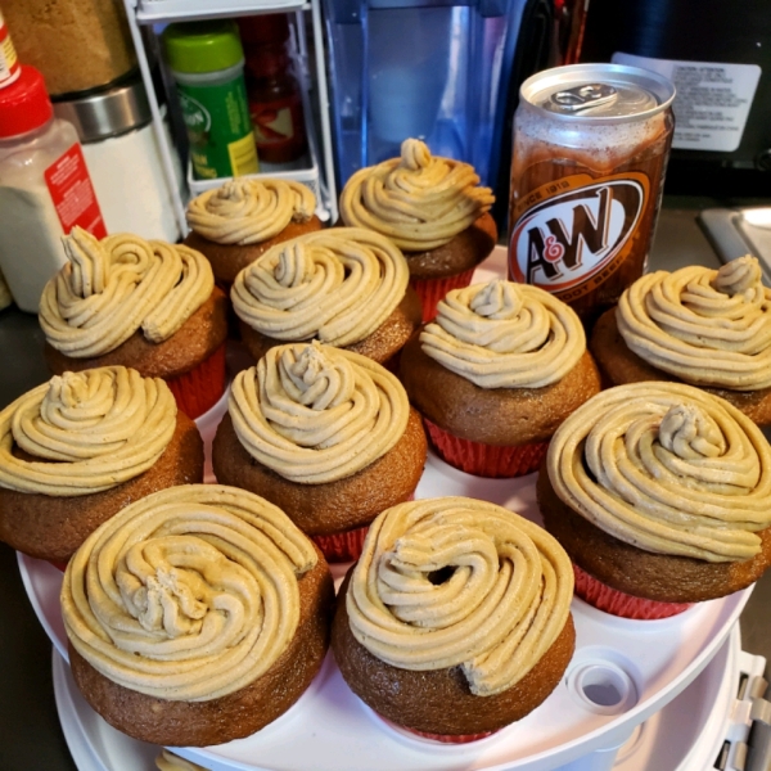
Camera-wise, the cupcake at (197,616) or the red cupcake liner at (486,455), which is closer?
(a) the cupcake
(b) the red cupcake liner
(a) the cupcake
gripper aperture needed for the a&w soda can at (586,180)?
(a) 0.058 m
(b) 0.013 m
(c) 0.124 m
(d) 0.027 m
(a) 0.058 m
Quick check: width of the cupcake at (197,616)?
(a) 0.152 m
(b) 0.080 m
(b) 0.080 m
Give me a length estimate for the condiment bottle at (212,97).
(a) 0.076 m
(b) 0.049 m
(a) 0.076 m
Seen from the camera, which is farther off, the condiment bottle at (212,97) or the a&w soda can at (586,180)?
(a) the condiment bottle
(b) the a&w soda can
(a) the condiment bottle
